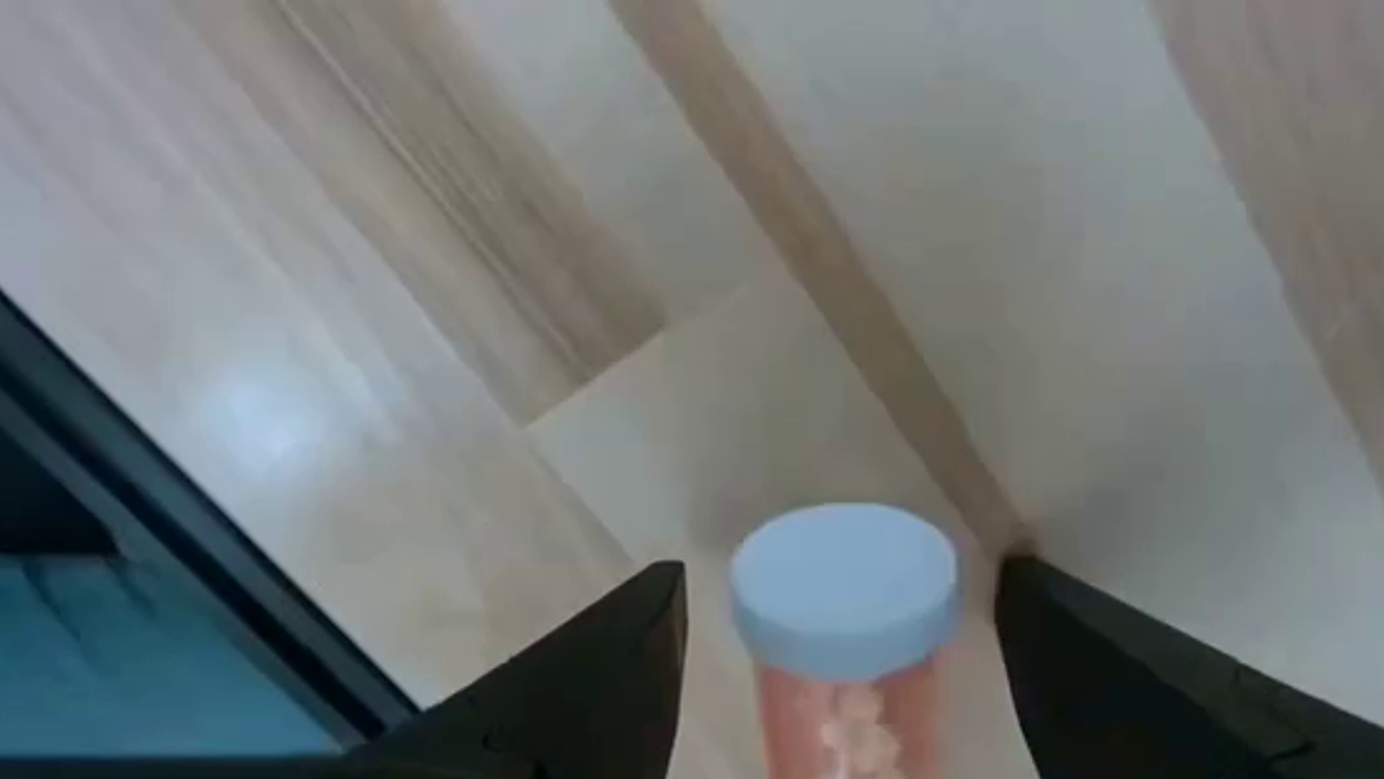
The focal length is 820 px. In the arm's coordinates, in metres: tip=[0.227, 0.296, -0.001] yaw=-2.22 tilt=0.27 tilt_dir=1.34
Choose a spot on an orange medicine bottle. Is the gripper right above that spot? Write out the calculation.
Orange medicine bottle: at (837, 729)
Where the gripper would land: (854, 597)
Gap right in the image: about 0.002 m
Gap up in the image: about -0.003 m
Image right, in the arm's axes = (cos(yaw), sin(yaw)) = (cos(-2.22), sin(-2.22)) = (-0.605, -0.797)
Image up, in the arm's axes = (-sin(yaw), cos(yaw)) = (0.797, -0.605)
Move = gap right * image right + gap up * image up = 0.002 * (-0.605, -0.797) + (-0.003) * (0.797, -0.605) = (-0.004, 0.000) m
New position = tip + move = (0.227, 0.296) + (-0.004, 0.000) = (0.223, 0.296) m
Distance to move = sqrt((-0.004)^2 + 0.000^2) = 0.004 m
Lined up (within 0.02 m)? 0.004 < 0.02, so yes
